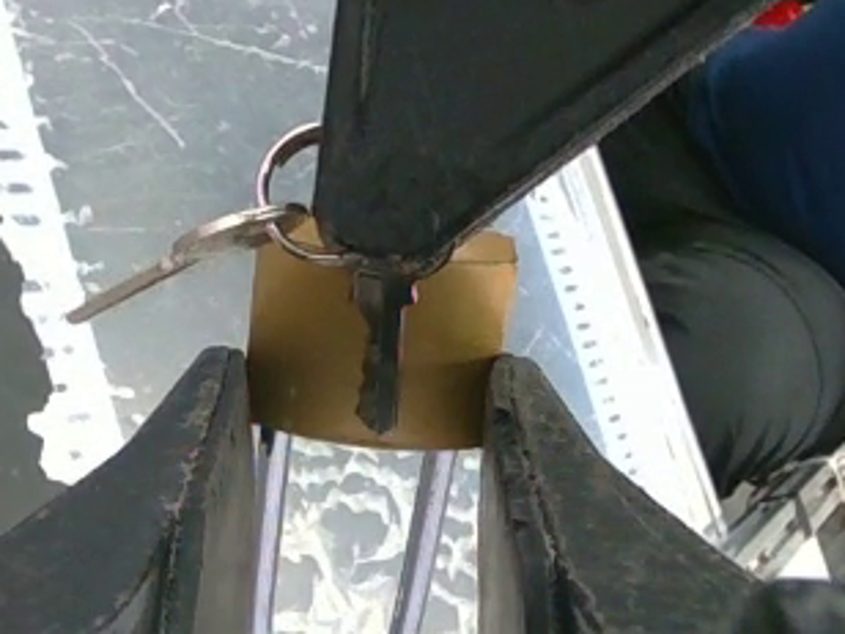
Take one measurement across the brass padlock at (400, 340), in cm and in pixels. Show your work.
True span ≈ 2.9 cm
Endpoints: (248, 340), (503, 340)
Apparent span = 503 − 248 = 255 px
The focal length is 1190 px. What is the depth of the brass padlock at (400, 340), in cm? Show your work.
Depth = focal length × true span / apparent span = 1190 × 2.9 / 255 = 13.5 cm
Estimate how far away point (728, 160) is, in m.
1.017
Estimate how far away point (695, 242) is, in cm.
87.4
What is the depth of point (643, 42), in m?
0.109
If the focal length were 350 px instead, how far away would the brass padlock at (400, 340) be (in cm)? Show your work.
Depth = focal length × true span / apparent span = 350 × 2.9 / 255 = 4.0 cm
